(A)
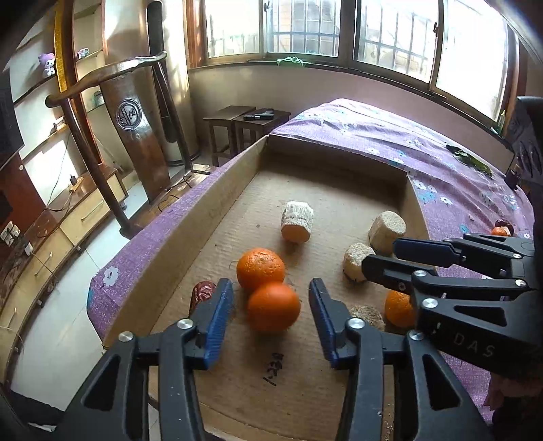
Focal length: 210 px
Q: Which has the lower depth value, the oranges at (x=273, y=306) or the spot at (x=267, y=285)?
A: The oranges at (x=273, y=306)
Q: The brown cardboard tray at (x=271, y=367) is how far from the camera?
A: Roughly 11.6 cm
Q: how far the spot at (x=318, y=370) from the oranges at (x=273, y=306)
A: Roughly 5.9 cm
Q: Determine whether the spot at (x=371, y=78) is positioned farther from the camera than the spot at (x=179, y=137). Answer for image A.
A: Yes
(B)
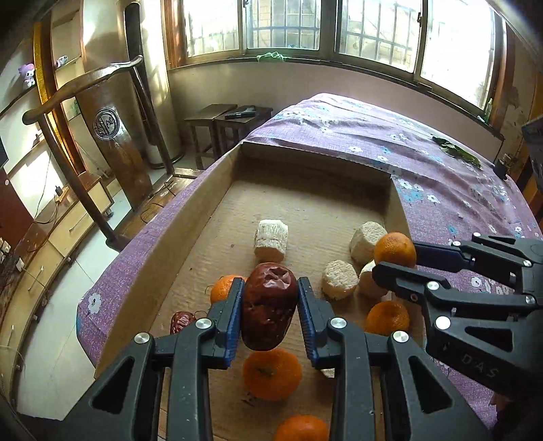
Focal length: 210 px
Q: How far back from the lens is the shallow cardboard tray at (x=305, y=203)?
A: Roughly 23.4 cm
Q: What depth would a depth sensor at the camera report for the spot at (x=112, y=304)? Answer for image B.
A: Roughly 14.8 cm
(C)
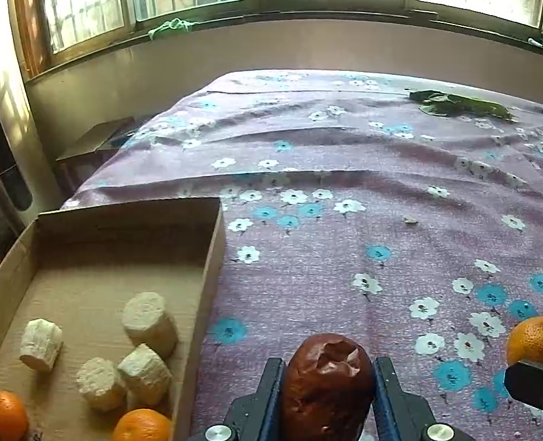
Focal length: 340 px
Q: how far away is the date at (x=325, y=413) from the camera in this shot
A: Roughly 8.7 cm
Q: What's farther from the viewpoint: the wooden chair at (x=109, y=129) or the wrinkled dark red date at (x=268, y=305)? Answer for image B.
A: The wooden chair
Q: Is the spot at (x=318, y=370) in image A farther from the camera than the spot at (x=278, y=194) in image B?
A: No
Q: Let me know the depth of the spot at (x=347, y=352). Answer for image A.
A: Roughly 6.4 cm
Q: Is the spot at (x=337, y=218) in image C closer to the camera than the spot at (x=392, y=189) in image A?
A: No
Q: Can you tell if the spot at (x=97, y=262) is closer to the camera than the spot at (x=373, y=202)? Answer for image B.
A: No
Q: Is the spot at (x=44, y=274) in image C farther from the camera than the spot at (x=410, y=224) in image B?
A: Yes
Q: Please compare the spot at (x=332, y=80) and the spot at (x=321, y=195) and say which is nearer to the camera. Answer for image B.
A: The spot at (x=321, y=195)
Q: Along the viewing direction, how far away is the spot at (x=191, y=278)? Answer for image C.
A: Roughly 25.5 cm
